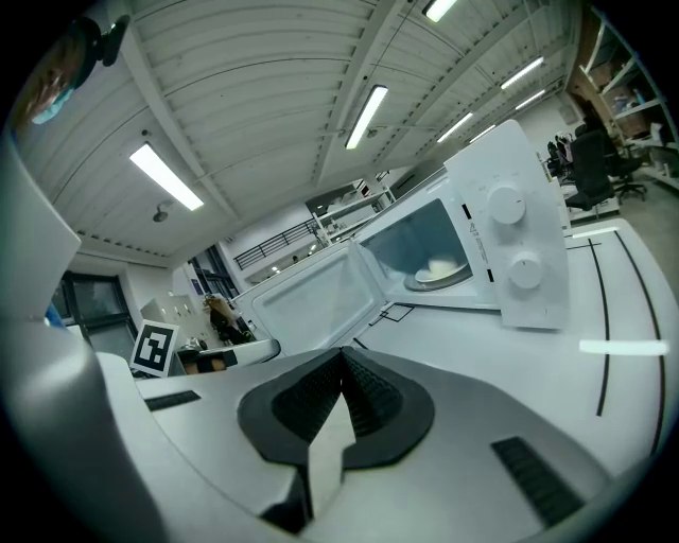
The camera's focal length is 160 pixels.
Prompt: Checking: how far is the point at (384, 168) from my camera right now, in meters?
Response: 3.746 meters or so.

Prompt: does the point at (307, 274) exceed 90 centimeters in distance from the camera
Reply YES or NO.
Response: NO

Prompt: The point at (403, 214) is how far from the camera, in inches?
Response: The depth is 10.9 inches.

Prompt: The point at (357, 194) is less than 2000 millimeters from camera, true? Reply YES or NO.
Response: NO

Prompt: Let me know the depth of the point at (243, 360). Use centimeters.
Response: Approximately 16.0 centimeters.

